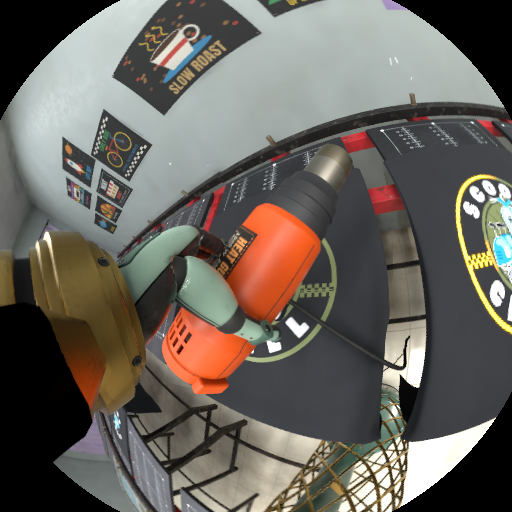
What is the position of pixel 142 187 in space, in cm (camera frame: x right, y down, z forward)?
(-69.8, -42.1, 86.0)

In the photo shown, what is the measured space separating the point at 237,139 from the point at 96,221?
1818 mm

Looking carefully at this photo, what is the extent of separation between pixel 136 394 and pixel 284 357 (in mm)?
1201

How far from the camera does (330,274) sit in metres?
0.256

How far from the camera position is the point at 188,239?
3.61 inches

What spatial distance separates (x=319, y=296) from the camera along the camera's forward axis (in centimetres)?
25.2

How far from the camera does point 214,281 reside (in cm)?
7.9

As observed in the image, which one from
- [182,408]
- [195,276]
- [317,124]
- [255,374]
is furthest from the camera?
[182,408]

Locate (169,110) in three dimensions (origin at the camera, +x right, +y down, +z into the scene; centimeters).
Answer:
(-32.9, -55.3, 44.2)

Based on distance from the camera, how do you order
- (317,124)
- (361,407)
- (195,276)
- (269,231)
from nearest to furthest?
(195,276) < (269,231) < (361,407) < (317,124)

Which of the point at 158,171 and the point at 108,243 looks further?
the point at 108,243

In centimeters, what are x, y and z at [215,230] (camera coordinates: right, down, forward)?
(-12.2, -7.7, 51.5)

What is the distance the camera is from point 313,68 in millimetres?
277

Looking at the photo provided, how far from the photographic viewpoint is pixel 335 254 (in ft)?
0.866

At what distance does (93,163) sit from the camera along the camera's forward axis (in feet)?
2.067

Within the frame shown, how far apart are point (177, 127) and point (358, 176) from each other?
67.3 cm

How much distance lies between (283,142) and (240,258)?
0.542 metres

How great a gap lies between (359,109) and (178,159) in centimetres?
77.4

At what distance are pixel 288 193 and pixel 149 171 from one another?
957mm

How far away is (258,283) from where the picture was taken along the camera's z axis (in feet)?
0.354

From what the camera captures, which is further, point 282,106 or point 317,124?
point 317,124

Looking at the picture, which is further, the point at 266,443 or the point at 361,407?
the point at 266,443

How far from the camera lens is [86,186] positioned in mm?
815
